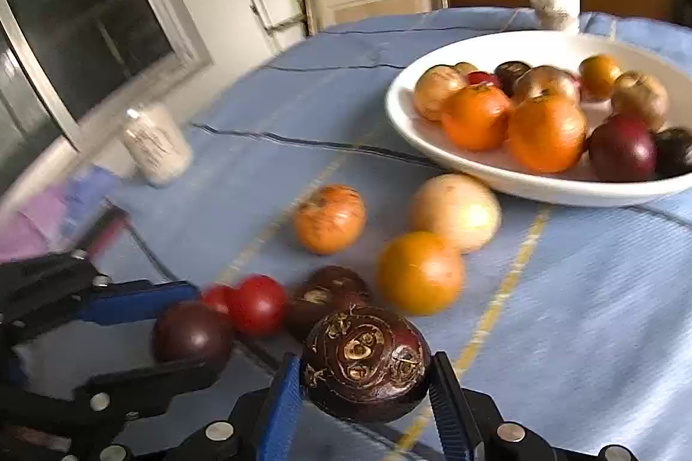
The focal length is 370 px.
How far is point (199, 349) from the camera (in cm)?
14.1
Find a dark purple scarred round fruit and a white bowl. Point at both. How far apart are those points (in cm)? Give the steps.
Dark purple scarred round fruit: pixel (366, 358), depth: about 11.2 cm
White bowl: pixel (486, 168), depth: about 17.0 cm
Difference in the image plane: about 9.6 cm
Depth difference = 17.0 - 11.2 = 5.8 cm
Distance = sqrt(difference in the image plane^2 + depth difference^2) = sqrt(9.6^2 + 5.8^2) = 11.2 cm
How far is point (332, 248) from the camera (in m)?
0.203
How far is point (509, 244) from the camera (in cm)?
18.4
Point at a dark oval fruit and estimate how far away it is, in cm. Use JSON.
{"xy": [620, 144], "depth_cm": 15.1}
